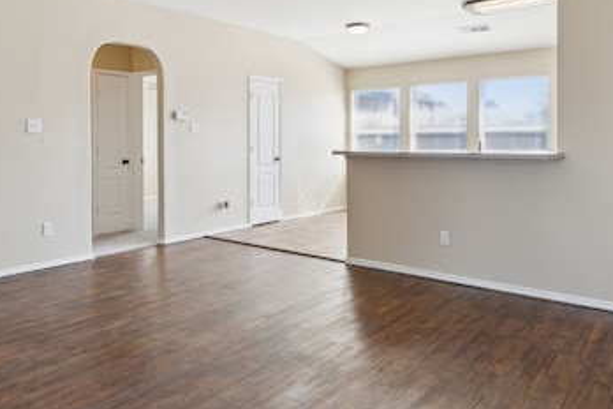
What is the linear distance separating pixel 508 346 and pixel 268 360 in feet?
4.70

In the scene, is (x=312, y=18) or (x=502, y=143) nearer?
(x=312, y=18)

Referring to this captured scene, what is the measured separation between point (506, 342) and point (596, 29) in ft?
7.66

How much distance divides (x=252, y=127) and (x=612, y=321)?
4.80 metres

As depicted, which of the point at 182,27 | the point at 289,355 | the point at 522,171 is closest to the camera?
the point at 289,355

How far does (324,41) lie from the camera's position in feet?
25.7

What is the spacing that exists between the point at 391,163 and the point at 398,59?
4.42 m

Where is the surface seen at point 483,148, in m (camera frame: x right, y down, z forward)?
(2.79, -0.92, 8.22)

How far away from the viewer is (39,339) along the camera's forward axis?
3.20 meters

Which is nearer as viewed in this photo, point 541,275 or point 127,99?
point 541,275

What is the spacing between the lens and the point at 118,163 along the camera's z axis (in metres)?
6.74

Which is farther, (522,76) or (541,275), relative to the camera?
(522,76)

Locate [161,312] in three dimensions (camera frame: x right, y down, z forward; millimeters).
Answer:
(-1058, 764, 3698)

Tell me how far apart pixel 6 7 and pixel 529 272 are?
504 centimetres

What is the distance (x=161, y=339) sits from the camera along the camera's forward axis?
3.23 metres

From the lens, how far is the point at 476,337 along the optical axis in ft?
11.0

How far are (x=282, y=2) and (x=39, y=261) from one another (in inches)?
148

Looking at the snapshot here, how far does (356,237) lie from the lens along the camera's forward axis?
5013 millimetres

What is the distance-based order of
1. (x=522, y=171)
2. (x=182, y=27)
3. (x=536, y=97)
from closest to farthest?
(x=522, y=171) < (x=182, y=27) < (x=536, y=97)

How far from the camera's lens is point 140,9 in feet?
17.7

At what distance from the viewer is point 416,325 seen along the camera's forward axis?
355 cm

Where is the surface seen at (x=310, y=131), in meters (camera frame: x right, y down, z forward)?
(0.05, -1.24, 8.33)

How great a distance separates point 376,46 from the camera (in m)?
7.97
